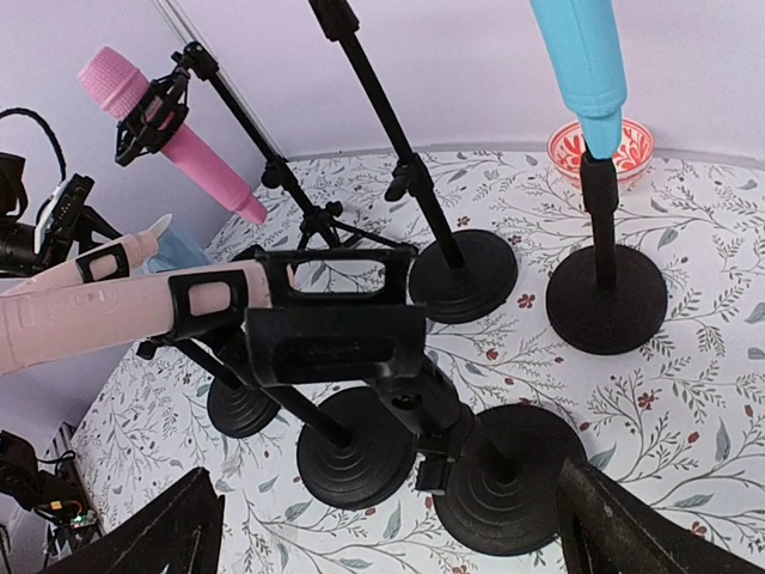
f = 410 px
Treating the image as a 2D array with row 0 at the bottom, is the hot pink microphone near (179,130) in a lower-numbered row than the empty black clip?
no
If the red bowl near (637,144) were pushed a little toward the left edge of the frame, would it get farther from the centre?
no
If you convert top-origin pixel y to y-up coordinates using y' = height - y, which has the larger y', the empty black clip or the hot pink microphone near (179,130)?
the hot pink microphone
Were the two exactly the same model, which would appear tinier in this gripper's view, the hot pink microphone near (179,130) or the blue microphone near (580,61)?
the hot pink microphone
If paper is unrolled rightward across the image from beyond both, which of the empty black clip or the blue microphone near (580,61) vanishes under it second?
the blue microphone
Along the image's horizontal, which way should someone push the empty black clip to move it toward the hot pink microphone near (179,130), left or right?
left
